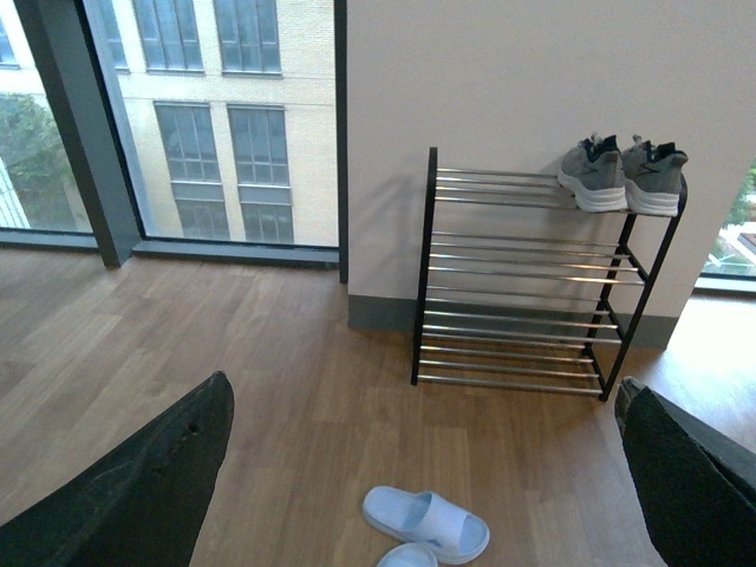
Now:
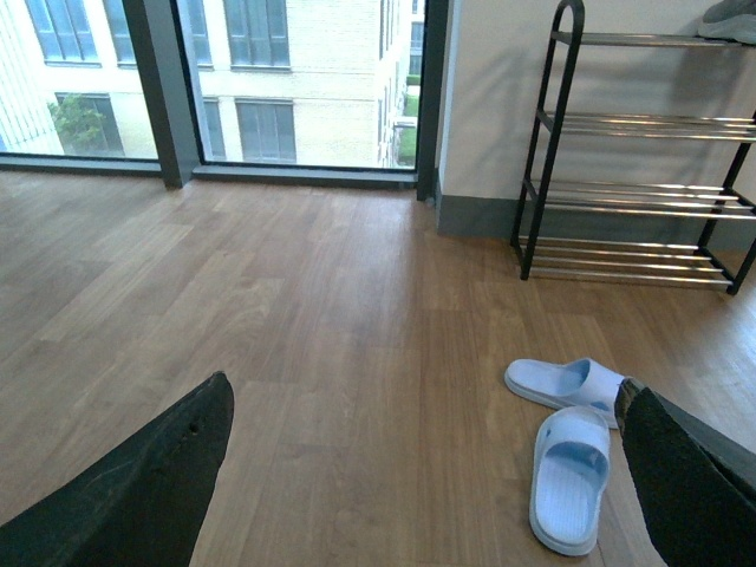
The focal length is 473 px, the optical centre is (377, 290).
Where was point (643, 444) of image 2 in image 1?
on the gripper
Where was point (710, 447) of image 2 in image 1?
on the gripper
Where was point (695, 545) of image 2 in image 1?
on the gripper
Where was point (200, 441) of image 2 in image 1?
on the gripper
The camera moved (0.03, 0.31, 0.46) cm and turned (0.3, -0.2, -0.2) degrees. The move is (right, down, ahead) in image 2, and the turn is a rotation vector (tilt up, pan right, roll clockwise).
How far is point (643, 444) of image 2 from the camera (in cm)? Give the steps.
In image 1: it moves with the camera, so can't triangulate
Depth by eye: about 8.8 cm
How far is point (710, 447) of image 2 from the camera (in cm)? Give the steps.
In image 1: it moves with the camera, so can't triangulate
Depth by eye: about 7.5 cm
